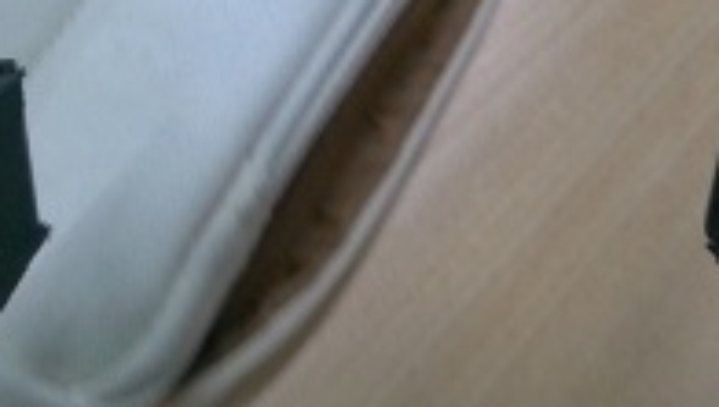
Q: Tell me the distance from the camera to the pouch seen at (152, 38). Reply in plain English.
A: Close to 6.7in.
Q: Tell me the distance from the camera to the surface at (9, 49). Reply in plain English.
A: Close to 6.6in.
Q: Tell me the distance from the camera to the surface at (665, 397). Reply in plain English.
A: Close to 6.4in.
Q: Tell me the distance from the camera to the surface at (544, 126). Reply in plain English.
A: Close to 6.9in.
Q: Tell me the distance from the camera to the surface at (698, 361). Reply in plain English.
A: Close to 6.5in.
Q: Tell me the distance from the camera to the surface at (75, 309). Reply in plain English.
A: Close to 6.0in.
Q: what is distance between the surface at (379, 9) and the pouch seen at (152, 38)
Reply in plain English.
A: roughly 2.0in
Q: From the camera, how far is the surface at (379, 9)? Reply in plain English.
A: 7.0in or so.
